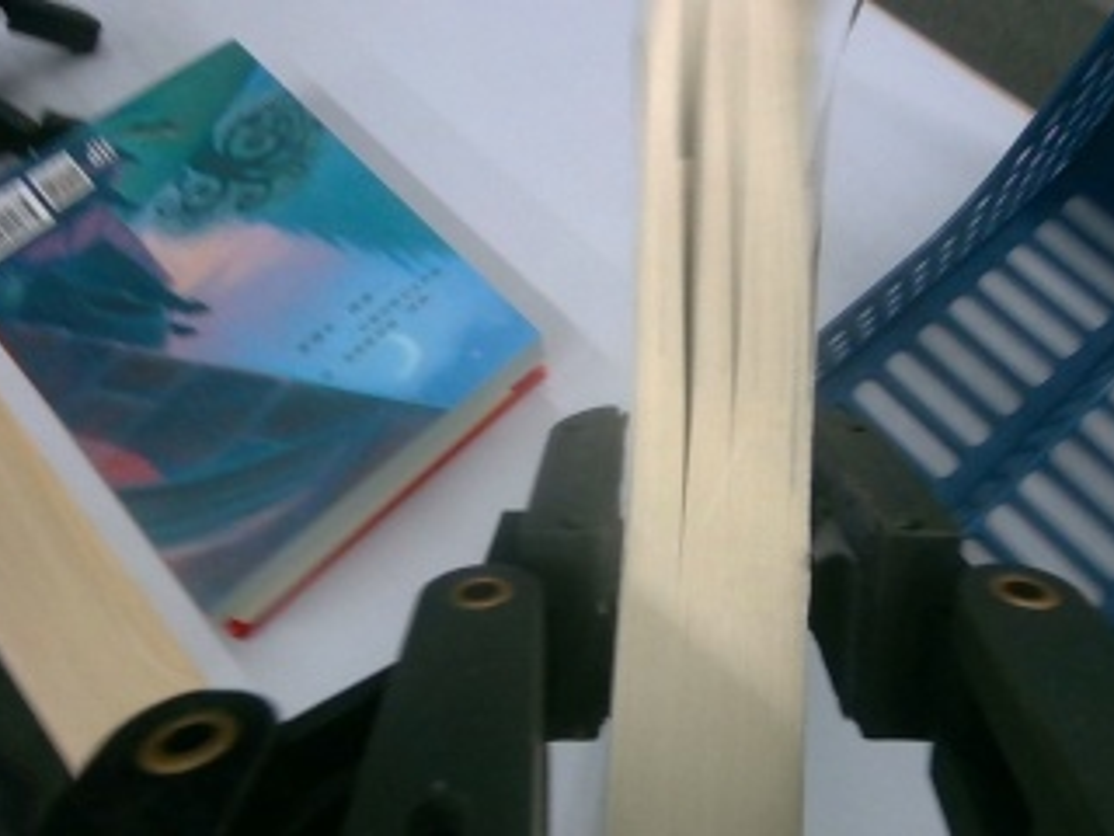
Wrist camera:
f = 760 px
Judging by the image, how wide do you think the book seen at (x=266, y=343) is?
Approx. 16.6 centimetres.
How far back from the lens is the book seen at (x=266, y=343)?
Approx. 32.1 centimetres.
